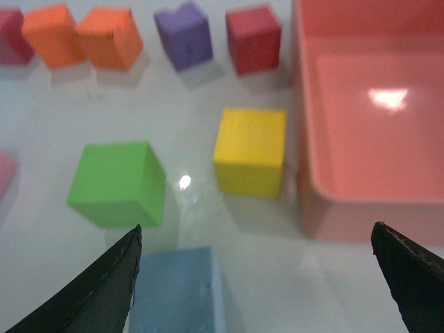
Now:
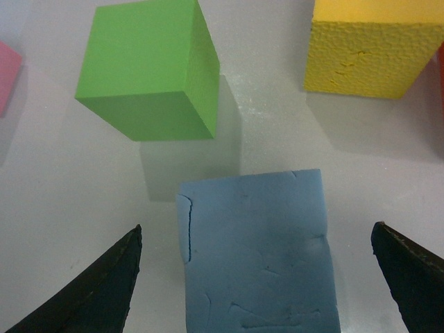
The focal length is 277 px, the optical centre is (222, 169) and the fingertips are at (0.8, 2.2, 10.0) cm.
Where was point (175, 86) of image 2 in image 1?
[132, 197]
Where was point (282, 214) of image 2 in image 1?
[188, 274]
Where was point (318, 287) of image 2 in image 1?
[205, 315]
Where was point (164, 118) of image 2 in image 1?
[124, 215]
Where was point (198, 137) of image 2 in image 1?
[148, 225]
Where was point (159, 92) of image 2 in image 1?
[122, 201]
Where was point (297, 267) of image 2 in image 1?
[195, 304]
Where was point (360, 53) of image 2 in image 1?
[244, 175]
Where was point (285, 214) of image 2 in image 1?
[190, 274]
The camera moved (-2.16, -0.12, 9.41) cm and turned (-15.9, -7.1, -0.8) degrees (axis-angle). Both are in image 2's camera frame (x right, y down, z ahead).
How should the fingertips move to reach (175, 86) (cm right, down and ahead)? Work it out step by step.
Match in image 1: (132, 197)
Lens distortion: small
Corrected for the turn = (132, 197) rotated by (15.9, 7.1, 0.8) degrees = (168, 119)
Shift in y = 119 − 86 = 33 px
Pixels from centre = 119 − 169 = -50 px
Depth = (focal length × move down − pixels from centre × move ahead) ÷ shift = (277 × (-0.12) − (-50) × 9.41) ÷ 33 = (-33.24 − (-470.5)) ÷ 33 = 437.26 ÷ 33 = 13.3 cm
Right of the camera = (x − centre x) × depth ÷ focal length = (175 − 222) × 13.3 ÷ 277 = -2.3 cm
Down from the camera = (y − centre y) × depth ÷ focal length = (86 − 169) × 13.3 ÷ 277 = -4.0 cm
From the fingertips = (right, down, depth) − fingertips = (-2.3, -4.0, 13.3) − (0.8, 2.2, 10.0) = (-3.1, -6.2, 3.3) cm
Would the fingertips close on that exact spot? no
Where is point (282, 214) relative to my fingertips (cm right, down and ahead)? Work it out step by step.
Match in image 1: (188, 274)
Lens distortion: small
Corrected for the turn = (188, 274) rotated by (15.9, 7.1, 0.8) degrees = (223, 192)
Shift in x = 223 − 282 = -59 px
Pixels from centre = 223 − 222 = 1 px
Depth = (focal length × move right − pixels from centre × move ahead) ÷ shift = (277 × (-2.16) − 1 × 9.41) ÷ (-59) = (-598.32 − 9.41) ÷ (-59) = -607.73 ÷ (-59) = 10.3 cm
Right of the camera = (x − centre x) × depth ÷ focal length = (282 − 222) × 10.3 ÷ 277 = 2.2 cm
Down from the camera = (y − centre y) × depth ÷ focal length = (214 − 169) × 10.3 ÷ 277 = 1.7 cm
From the fingertips = (right, down, depth) − fingertips = (2.2, 1.7, 10.3) − (0.8, 2.2, 10.0) = (1.4, -0.5, 0.3) cm
Would the fingertips close on that exact spot? maybe
